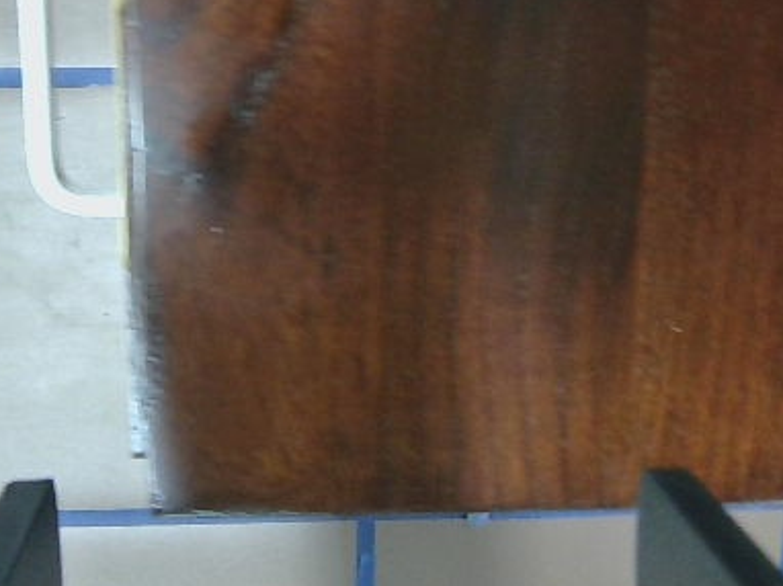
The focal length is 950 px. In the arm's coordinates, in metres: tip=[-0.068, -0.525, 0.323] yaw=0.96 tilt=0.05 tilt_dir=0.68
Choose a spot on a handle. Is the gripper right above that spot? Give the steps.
Handle: at (37, 85)
Spot straight below the gripper: (295, 300)
Offset right in the image: about -0.083 m
Offset up in the image: about 0.061 m
Image right, in the arm's axes = (cos(yaw), sin(yaw)) = (cos(0.96), sin(0.96)) = (0.574, 0.819)
Image up, in the arm's axes = (-sin(yaw), cos(yaw)) = (-0.819, 0.574)
Move = offset right * image right + offset up * image up = -0.083 * (0.574, 0.819) + 0.061 * (-0.819, 0.574) = (-0.098, -0.033) m
Target = tip + move = (-0.068, -0.525) + (-0.098, -0.033) = (-0.166, -0.558) m
Length of the move = sqrt((-0.098)^2 + (-0.033)^2) = 0.103 m
Lined up (within 0.02 m)? 0.103 >= 0.02, so no
